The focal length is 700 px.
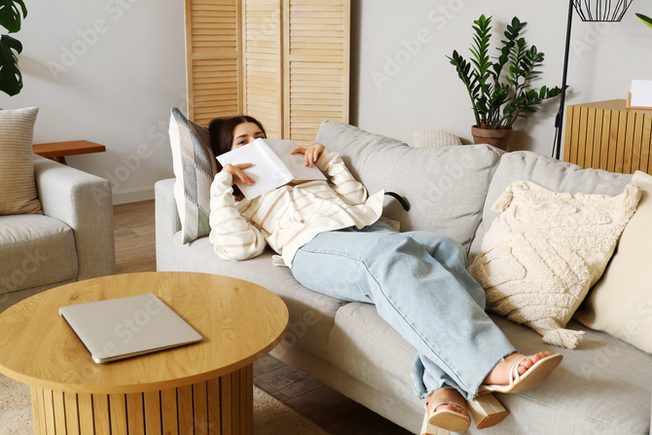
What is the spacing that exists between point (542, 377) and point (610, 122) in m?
1.64

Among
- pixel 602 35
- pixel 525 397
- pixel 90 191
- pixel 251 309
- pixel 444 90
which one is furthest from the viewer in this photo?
pixel 444 90

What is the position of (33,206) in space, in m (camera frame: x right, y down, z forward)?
(-1.09, -0.04, 2.69)

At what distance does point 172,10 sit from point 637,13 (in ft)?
9.45

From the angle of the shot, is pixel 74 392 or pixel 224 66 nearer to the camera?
pixel 74 392

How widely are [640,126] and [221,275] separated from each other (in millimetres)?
1679

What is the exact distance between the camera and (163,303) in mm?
1753

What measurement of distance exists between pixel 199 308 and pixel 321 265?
0.34 meters

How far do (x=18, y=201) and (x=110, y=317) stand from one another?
1.23 metres

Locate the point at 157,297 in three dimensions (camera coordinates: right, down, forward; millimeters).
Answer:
(-424, 200, 1800)

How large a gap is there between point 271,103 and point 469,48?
1.34 meters

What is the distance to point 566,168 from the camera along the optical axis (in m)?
1.93

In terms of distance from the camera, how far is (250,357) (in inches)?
58.7

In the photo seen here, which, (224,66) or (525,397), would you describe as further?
(224,66)

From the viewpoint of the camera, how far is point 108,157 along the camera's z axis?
4.48 meters

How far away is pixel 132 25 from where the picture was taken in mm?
4395

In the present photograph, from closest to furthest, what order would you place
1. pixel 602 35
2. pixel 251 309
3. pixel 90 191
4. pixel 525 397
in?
pixel 525 397 → pixel 251 309 → pixel 90 191 → pixel 602 35

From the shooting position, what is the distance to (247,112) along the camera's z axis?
15.6 feet

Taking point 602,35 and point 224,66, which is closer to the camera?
point 602,35

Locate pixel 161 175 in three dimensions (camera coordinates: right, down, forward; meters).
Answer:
(-1.10, -0.28, 4.75)

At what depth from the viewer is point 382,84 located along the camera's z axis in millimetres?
4281

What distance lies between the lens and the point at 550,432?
135cm

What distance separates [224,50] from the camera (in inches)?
180
